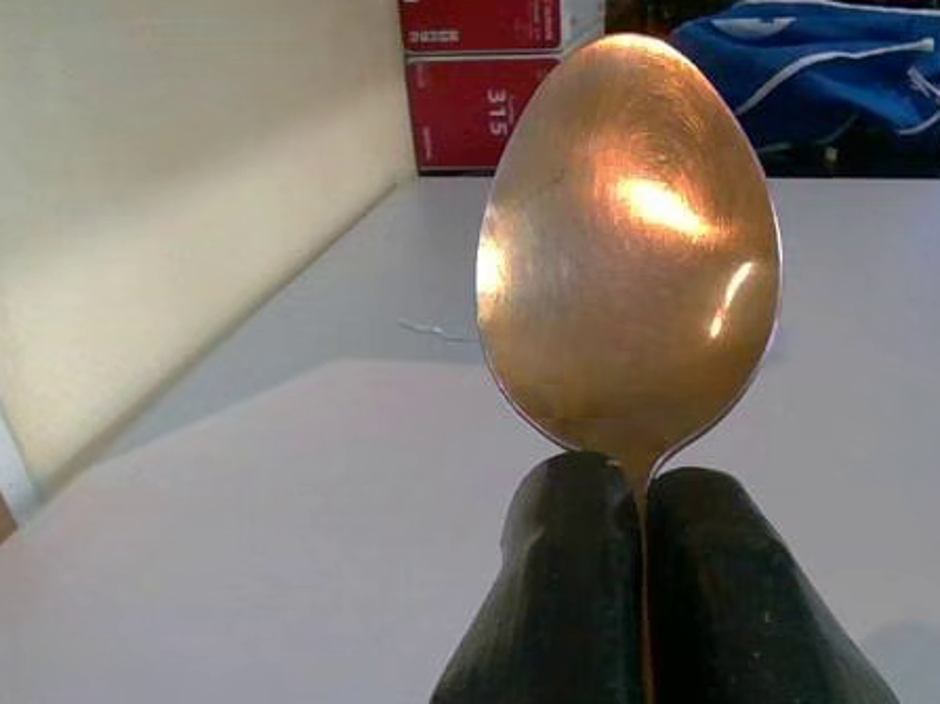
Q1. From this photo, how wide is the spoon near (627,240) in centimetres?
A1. 4.5 cm

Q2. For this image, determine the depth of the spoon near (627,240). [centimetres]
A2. 11.7 cm

